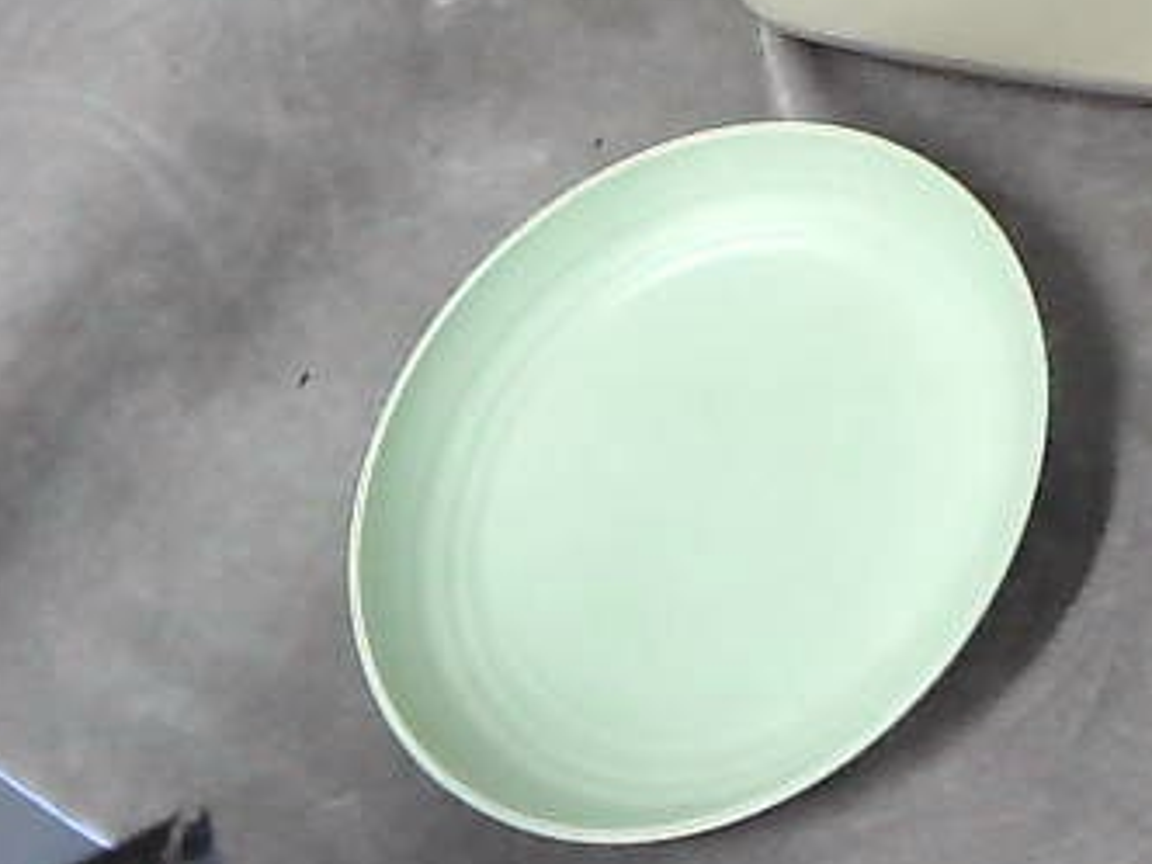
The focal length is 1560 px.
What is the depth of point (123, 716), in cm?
47.9
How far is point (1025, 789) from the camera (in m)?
0.348
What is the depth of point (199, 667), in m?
0.473
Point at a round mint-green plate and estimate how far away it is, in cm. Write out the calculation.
Location: (706, 466)
Endpoints: (417, 764), (979, 202)
Span in the image = √((979 − 417)² + (764 − 202)²) = 795 px
True span ≈ 19.8 cm
Depth = focal length × true span ÷ span in the image = 1560 × 19.8 ÷ 795 = 38.9 cm
